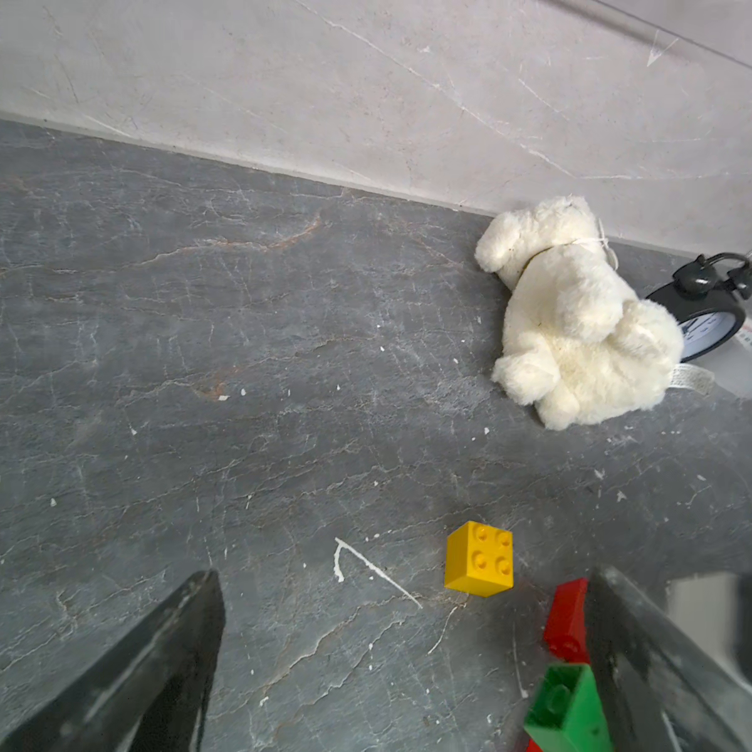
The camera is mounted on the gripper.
### To slip past the green brick at (x=564, y=722) without contact, should the gripper travel along the right or left part of the frame?
Left

### If the plush toy and the yellow brick at (x=476, y=546) were packed into a tray keeping their left-to-right order from the photo, which end would the plush toy go in, right or left?
Right

### Would the centre of the photo get closer to the plush toy if the plush toy were nudged slightly leftward?
Yes

### Is it false that the green brick at (x=564, y=722) is closer to the camera than the plush toy?
No

### In a sideways sweep starting at the far left edge of the camera view, does the gripper line up with the yellow brick at (x=476, y=546) before or after its current spot?
After

### Assuming the plush toy and the green brick at (x=564, y=722) were identical in real size, which would cover more pixels, the plush toy or the green brick at (x=564, y=722)?
The green brick

